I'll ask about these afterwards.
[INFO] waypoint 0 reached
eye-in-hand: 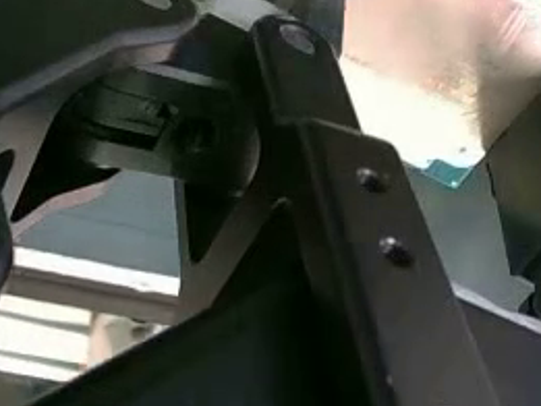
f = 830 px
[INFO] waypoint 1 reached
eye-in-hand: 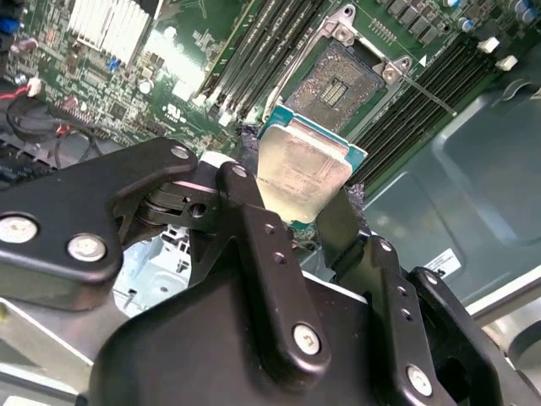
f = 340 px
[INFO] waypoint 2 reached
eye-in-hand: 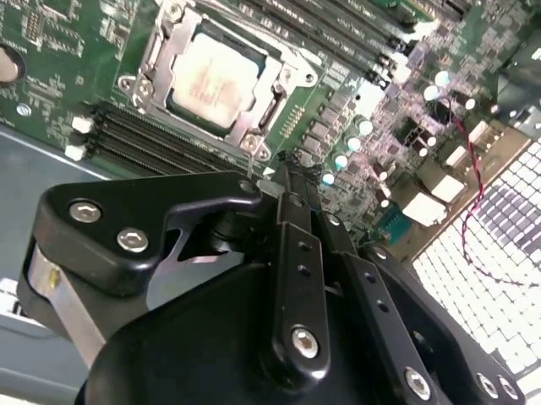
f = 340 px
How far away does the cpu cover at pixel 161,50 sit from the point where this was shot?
184 millimeters
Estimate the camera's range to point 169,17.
175 millimeters
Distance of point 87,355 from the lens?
67 millimeters
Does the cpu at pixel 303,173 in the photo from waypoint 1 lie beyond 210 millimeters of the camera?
no
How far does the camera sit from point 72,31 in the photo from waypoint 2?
185 millimeters
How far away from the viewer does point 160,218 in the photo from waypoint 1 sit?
100 millimeters
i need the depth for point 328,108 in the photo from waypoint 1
261 millimeters
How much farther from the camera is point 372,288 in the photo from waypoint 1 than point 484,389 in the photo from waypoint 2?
22 millimeters
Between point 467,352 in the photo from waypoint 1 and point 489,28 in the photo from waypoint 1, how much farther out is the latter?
130 millimeters
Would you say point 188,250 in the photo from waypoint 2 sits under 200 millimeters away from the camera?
yes
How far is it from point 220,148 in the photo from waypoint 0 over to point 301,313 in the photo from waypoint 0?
37 millimeters
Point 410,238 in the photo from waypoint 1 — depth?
242 millimeters
